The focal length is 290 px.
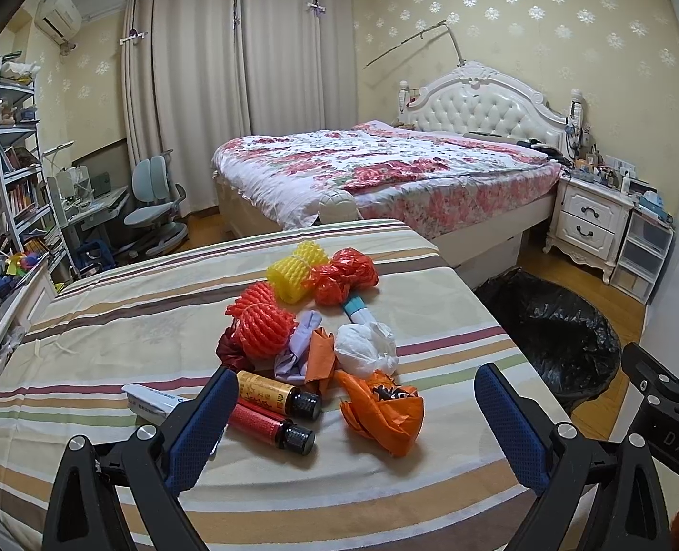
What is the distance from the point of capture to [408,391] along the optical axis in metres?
0.170

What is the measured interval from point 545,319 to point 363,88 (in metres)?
3.477

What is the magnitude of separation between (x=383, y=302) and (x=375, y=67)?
353.0 cm

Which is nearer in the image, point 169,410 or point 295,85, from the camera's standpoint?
point 169,410

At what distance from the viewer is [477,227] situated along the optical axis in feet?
3.519

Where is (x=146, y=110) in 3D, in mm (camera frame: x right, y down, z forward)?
(-1768, -1520, 1911)

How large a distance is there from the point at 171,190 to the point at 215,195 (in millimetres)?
536

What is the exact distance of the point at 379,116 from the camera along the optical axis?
309.2 cm

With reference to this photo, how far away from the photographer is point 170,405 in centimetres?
17.6

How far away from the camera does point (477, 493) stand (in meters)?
0.131

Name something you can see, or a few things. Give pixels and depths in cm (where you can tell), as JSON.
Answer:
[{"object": "white crumpled wad", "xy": [365, 350], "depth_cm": 21.3}, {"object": "red plastic bag", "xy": [346, 274], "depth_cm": 31.1}, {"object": "yellow foam net", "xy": [296, 271]}, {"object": "desk chair", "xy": [154, 202], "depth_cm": 212.6}, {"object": "orange-red foam net", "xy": [261, 321]}, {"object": "orange wrapper", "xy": [384, 412], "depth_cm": 16.4}]

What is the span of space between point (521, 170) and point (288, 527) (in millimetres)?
1536

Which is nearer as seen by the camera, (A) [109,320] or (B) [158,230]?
(A) [109,320]

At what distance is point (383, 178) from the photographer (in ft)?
2.598

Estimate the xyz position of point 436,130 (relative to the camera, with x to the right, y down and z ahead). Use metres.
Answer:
(0.904, -1.391, 2.429)

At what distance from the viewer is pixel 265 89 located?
7.958ft

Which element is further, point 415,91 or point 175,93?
point 415,91

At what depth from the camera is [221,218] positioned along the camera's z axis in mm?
2569
